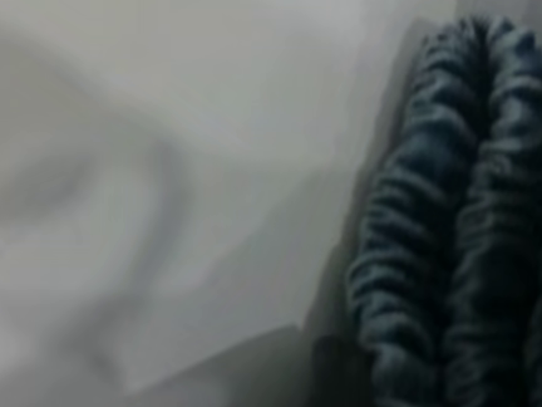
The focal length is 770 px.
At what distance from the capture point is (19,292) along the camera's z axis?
9.3 centimetres

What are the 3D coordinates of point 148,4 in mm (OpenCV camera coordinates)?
(-17, -28, 108)

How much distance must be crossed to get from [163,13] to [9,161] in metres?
0.032

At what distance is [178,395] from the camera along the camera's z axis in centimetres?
10.7

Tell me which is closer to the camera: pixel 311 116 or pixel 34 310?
pixel 34 310

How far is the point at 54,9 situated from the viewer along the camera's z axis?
9.9 centimetres

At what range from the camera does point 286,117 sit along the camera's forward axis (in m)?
0.124

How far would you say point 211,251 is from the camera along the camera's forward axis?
0.367 feet

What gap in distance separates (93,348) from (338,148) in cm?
5.5

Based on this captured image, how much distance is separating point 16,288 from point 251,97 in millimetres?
47

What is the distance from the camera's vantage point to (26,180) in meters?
0.095

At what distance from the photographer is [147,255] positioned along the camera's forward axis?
10.4 cm

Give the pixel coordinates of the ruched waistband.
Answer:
(477,253)

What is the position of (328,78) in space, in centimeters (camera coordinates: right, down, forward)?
(1.0, -2.1, 13.1)

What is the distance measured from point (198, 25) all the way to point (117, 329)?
46 mm

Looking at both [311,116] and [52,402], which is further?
[311,116]

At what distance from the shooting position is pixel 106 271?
101 millimetres
